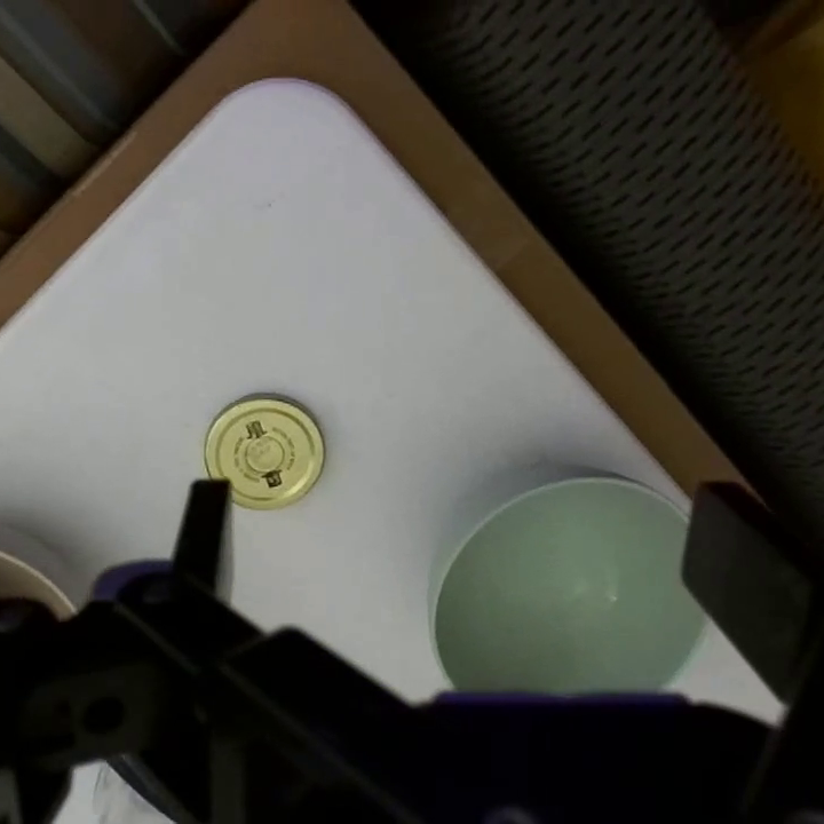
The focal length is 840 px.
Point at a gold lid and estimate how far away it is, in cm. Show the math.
Position in the image: (264, 438)
Edge pixels: (206, 453), (323, 453)
Size in pixels = 323 - 206 = 117 px
Actual size ≈ 6.4 cm
Distance from the camera = focal length * actual size / size in pixels = 840 * 6.4 / 117 = 45.9 cm
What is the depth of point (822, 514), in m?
0.586
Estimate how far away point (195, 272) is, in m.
0.435
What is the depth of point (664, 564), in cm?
44.3
